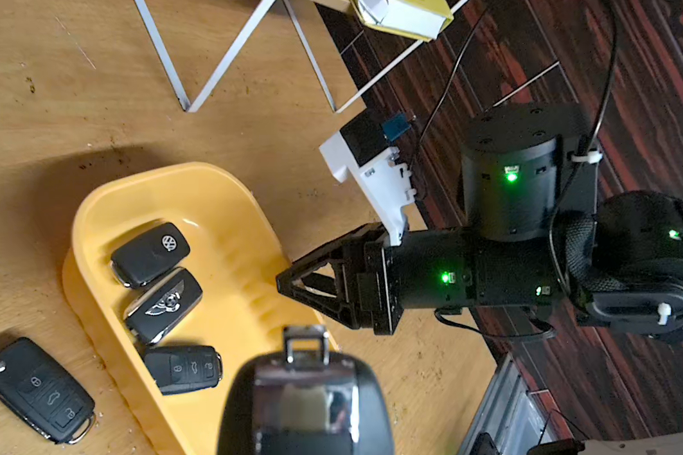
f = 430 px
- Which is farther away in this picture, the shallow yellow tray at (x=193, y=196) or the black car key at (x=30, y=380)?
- The more distant is the shallow yellow tray.
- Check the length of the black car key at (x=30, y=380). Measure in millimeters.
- Around 69 millimeters, longest side.
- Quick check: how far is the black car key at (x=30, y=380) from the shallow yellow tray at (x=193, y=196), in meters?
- Best guess: 0.186 meters.
